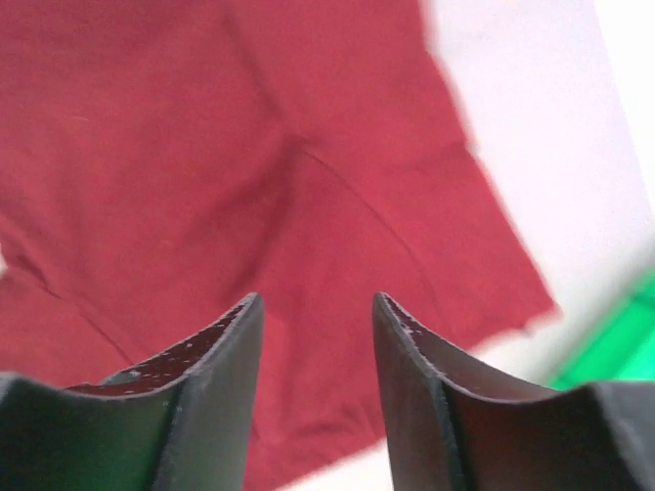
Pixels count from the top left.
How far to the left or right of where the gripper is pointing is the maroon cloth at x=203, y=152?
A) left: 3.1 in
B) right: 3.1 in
A
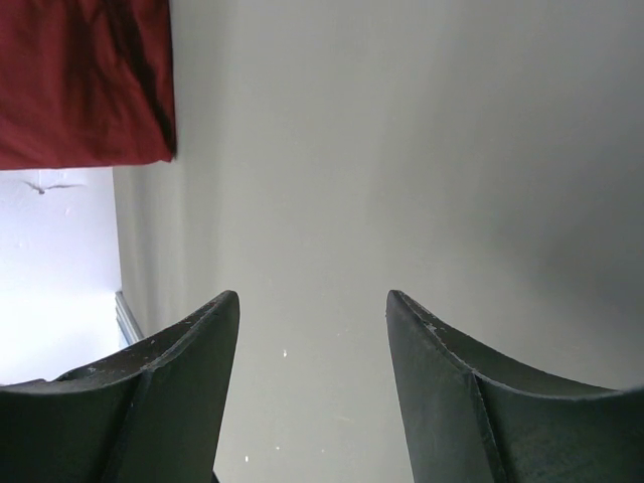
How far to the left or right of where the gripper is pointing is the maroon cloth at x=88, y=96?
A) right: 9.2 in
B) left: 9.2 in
B
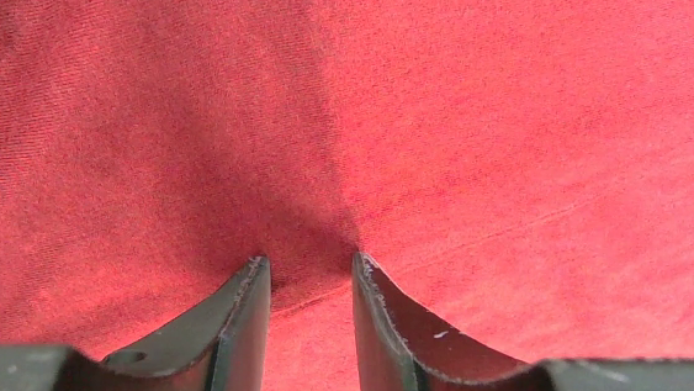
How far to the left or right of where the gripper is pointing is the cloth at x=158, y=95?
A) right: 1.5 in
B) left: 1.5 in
B
